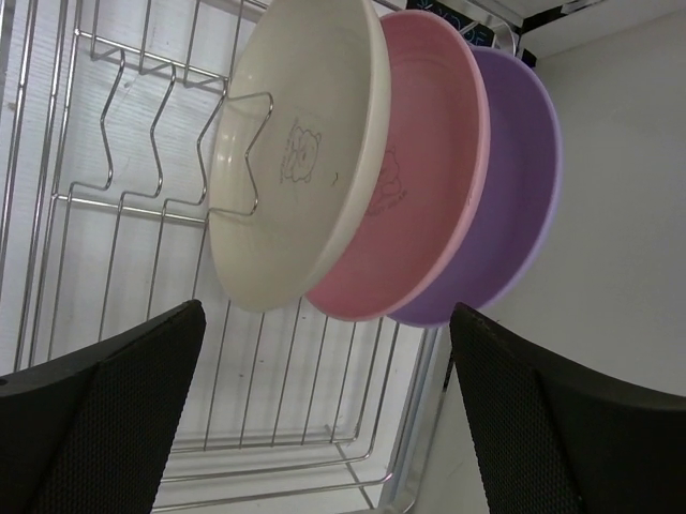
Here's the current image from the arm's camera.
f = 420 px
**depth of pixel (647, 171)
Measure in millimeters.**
380

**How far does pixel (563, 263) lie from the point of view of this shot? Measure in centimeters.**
44.1

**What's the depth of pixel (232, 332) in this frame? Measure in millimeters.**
373

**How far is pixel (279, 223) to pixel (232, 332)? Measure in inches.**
6.0

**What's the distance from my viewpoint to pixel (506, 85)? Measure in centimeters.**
25.7

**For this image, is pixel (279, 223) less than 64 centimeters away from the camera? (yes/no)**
Yes.

